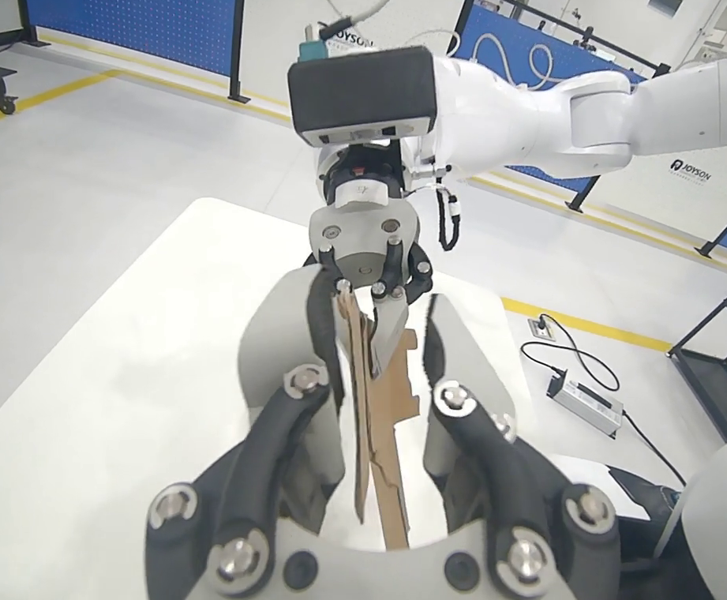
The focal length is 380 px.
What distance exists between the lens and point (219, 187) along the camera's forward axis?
74.06 inches

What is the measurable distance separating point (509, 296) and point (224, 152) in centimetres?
175.3

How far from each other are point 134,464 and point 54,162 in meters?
1.929

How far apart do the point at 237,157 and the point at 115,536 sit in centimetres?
217.8

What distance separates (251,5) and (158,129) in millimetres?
1118

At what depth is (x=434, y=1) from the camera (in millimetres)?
2325

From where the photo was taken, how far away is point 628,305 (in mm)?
2138

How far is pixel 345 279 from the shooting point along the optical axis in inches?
9.65

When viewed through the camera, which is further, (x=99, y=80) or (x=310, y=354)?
(x=99, y=80)

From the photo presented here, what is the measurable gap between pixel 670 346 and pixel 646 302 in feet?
1.310

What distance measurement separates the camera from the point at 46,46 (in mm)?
2722

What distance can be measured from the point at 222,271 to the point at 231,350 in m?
0.149

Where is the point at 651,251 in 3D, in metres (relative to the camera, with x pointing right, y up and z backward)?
(2.339, 0.397, -2.874)

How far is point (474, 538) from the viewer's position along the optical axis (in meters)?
0.061

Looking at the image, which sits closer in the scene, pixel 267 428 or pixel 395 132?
pixel 267 428

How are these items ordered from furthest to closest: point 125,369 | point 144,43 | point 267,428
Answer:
point 144,43
point 125,369
point 267,428

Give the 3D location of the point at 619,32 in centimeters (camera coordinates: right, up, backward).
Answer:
(320.0, 336.5, -437.6)

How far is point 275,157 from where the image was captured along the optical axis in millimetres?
2303

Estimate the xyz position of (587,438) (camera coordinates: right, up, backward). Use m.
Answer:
(0.821, -0.508, -1.312)

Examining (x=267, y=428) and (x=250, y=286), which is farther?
(x=250, y=286)

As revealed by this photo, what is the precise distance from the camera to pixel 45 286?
1184mm

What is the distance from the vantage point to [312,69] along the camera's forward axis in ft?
0.555

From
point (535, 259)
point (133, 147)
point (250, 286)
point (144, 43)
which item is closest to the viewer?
point (250, 286)
